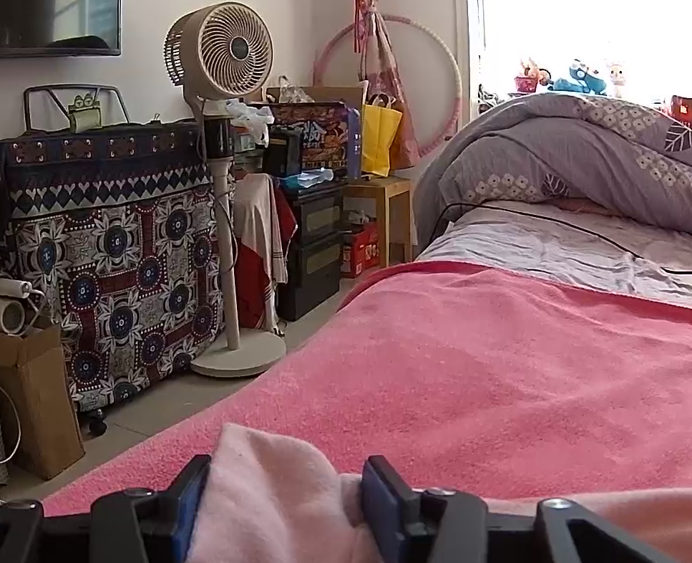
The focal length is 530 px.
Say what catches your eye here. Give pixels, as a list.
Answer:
- garment [271,523]

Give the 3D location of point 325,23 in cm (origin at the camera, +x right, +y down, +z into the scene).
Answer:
(-7.5, -129.7, 246.6)

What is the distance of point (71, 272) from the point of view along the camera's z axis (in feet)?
3.478

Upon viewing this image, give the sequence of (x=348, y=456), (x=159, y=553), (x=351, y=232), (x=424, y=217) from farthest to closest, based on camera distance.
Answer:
(x=351, y=232)
(x=424, y=217)
(x=348, y=456)
(x=159, y=553)

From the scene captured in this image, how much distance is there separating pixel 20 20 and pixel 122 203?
531 millimetres

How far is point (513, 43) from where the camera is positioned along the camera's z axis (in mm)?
2854

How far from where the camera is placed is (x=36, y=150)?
93.3cm

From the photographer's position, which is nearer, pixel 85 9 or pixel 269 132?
pixel 85 9

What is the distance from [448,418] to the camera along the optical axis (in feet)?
0.722

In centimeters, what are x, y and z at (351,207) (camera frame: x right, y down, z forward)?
(2.6, -30.2, 217.3)

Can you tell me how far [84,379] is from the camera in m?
1.119

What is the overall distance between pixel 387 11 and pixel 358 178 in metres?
0.944

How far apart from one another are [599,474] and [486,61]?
10.350 ft

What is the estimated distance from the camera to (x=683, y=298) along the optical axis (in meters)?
0.510

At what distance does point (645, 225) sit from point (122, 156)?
1.133m

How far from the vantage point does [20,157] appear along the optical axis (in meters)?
0.894

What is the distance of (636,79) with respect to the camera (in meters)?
2.608

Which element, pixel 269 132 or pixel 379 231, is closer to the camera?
pixel 269 132
